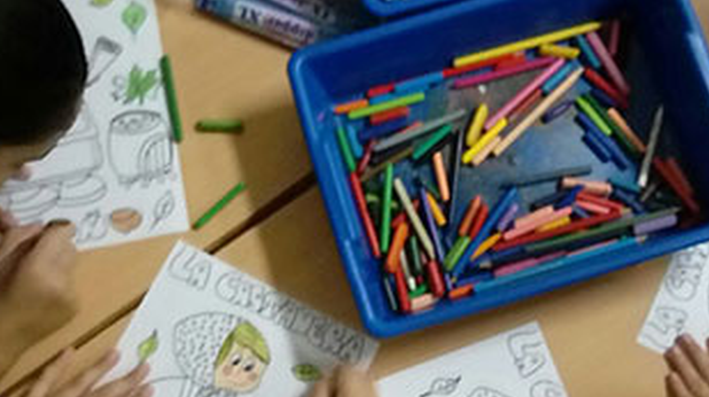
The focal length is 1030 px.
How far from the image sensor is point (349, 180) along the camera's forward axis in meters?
0.89

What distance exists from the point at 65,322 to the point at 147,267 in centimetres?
8

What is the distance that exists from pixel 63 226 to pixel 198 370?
6.8 inches

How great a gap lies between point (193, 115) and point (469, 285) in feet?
0.96

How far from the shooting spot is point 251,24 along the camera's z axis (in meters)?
0.94

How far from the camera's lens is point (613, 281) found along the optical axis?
892mm

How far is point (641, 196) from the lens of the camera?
906 millimetres

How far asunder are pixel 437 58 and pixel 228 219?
235 mm

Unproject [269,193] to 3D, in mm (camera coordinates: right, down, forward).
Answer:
(-75, -4, 911)

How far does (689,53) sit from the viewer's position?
0.86 metres

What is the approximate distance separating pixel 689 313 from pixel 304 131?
37 centimetres

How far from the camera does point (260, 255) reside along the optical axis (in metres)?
0.89

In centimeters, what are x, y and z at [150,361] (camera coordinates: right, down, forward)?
(-17, 14, 87)

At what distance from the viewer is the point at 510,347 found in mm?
871

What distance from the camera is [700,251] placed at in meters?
0.90

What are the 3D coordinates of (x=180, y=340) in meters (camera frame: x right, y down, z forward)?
(-0.15, 0.12, 0.87)

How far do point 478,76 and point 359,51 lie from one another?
0.40 feet

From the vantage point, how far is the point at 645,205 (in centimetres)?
90
